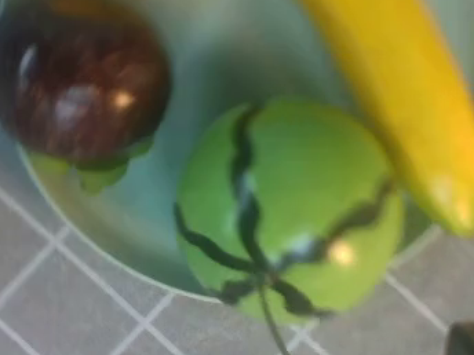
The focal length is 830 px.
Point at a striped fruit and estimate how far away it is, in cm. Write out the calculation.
Pixel: (288, 209)
Edge pixels: (219, 297), (360, 123)
Size in pixels = sqrt((360 - 219)**2 + (297 - 123)**2) = 224 px
Physical size ~ 6.8 cm
Depth = focal length * physical size / size in pixels = 830 * 6.8 / 224 = 25.2 cm
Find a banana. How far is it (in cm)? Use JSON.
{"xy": [364, 13], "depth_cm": 25.7}
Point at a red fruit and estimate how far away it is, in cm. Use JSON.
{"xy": [76, 79], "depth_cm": 24.3}
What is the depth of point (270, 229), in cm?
23.3
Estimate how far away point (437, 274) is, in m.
0.296
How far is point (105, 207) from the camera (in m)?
0.283
